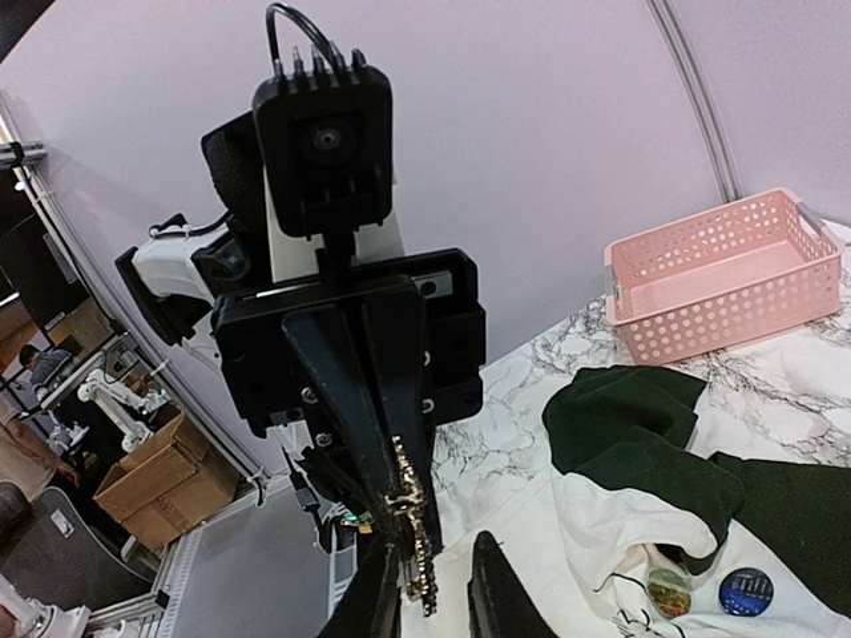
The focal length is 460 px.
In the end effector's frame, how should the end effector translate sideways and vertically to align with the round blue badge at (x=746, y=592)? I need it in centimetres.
Go 23.4 cm right and 19.4 cm down.

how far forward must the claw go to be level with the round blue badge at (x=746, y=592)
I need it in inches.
Still 2.5 in.

